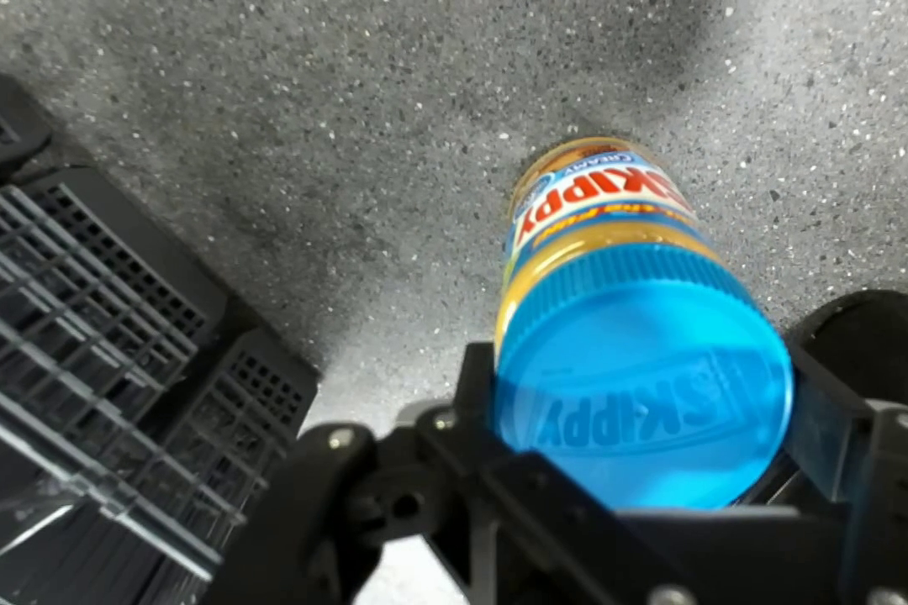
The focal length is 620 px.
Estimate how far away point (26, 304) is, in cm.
20.7
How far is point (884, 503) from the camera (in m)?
0.09
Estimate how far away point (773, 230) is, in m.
0.27
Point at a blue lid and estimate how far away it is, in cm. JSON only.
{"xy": [645, 389], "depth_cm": 15.0}
